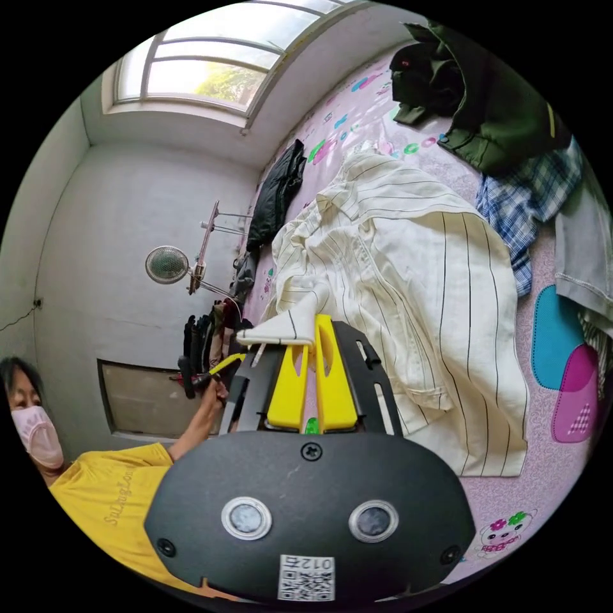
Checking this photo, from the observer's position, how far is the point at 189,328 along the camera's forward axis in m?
1.025

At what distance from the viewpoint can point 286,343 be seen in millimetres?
91

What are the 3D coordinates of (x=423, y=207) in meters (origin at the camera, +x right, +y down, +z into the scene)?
(0.155, -0.143, 0.189)

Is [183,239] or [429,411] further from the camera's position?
[183,239]

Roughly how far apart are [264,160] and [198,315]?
5.446 ft

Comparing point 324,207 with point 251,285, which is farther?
point 251,285

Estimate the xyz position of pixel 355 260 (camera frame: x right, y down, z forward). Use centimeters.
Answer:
(7.7, -8.6, 27.9)

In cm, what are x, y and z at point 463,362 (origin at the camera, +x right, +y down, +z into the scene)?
(13.1, 4.2, 11.4)

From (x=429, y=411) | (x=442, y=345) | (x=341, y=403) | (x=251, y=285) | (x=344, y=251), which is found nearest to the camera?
(x=341, y=403)

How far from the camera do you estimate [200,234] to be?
1.350 meters

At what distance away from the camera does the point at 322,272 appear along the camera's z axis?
0.412 meters

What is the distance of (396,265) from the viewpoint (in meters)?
0.197

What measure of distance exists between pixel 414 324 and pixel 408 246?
9.5 centimetres

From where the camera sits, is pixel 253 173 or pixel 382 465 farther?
pixel 253 173

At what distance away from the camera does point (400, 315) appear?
0.697 feet

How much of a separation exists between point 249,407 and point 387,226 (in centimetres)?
26.9

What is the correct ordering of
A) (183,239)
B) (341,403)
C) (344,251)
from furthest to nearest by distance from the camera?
(183,239) > (344,251) > (341,403)

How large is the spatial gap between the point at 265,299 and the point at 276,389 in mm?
684

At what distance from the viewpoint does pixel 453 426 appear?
5.88 inches

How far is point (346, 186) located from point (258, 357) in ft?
1.484

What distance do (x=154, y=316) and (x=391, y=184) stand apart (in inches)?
69.83

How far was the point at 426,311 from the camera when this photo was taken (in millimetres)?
154

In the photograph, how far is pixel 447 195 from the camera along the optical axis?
0.163 m
